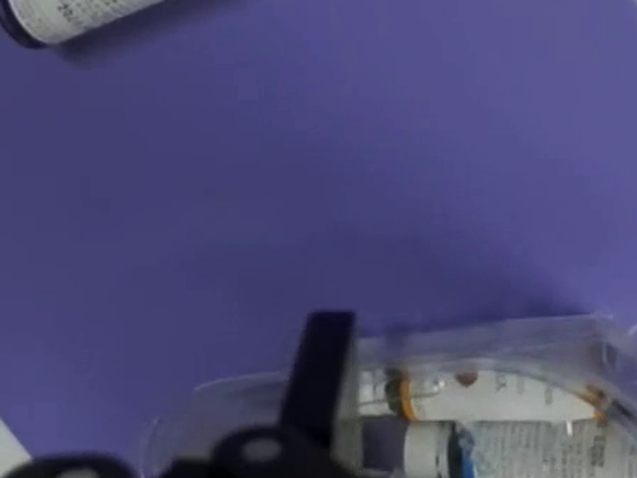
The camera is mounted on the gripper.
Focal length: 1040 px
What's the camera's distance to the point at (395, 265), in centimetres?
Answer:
Approximately 31.0 centimetres.
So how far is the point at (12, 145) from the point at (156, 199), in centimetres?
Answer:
Straight line: 5.2 centimetres.
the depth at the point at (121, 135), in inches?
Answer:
13.1 inches or so.
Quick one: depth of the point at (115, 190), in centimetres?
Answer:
About 33.9 centimetres.
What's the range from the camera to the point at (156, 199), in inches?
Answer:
The camera is 13.1 inches from the point at (156, 199).
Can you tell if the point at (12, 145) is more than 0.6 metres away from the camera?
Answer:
No
